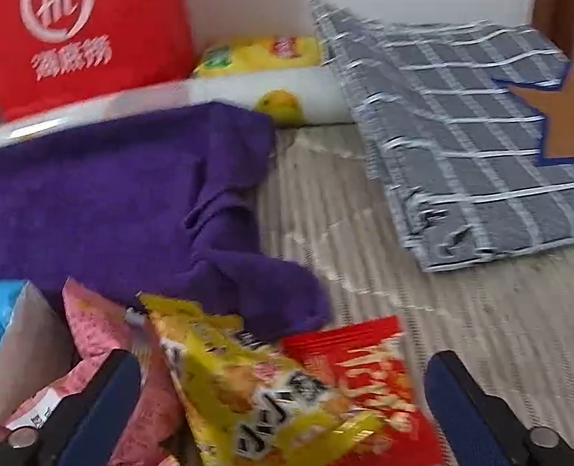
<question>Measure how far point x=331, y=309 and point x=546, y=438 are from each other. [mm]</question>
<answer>148</answer>
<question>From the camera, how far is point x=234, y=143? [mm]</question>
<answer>285</answer>
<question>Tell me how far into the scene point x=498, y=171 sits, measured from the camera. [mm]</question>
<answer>243</answer>
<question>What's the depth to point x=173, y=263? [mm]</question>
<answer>222</answer>
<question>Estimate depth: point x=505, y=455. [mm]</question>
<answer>60</answer>
